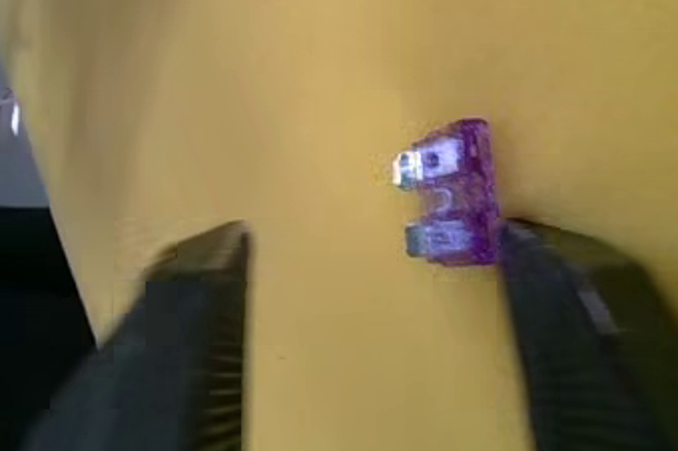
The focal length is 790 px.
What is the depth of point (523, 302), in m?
0.087
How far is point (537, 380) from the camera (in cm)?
8.3
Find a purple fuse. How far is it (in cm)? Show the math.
Position in the image: (449, 166)
Endpoints: (438, 131), (454, 263)
Size in the image = sqrt((454 - 438)**2 + (263 - 131)**2) = 133 px
Actual size ~ 1.8 cm
Distance from the camera = focal length * actual size / size in the image = 790 * 1.8 / 133 = 10.7 cm
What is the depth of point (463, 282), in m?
0.104
